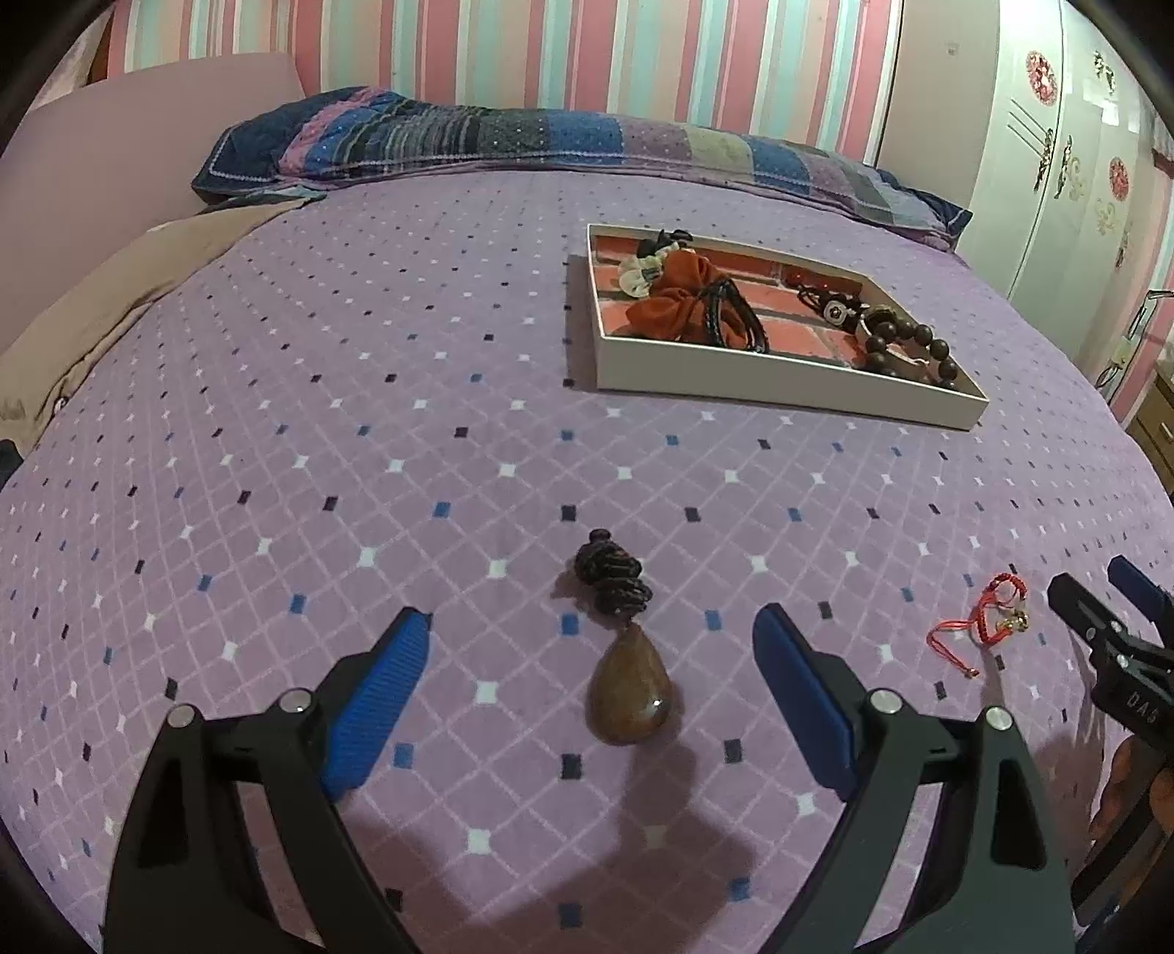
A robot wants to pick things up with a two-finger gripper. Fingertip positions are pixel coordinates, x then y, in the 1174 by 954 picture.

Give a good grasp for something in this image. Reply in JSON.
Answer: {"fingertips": [[526, 576], [690, 616]]}

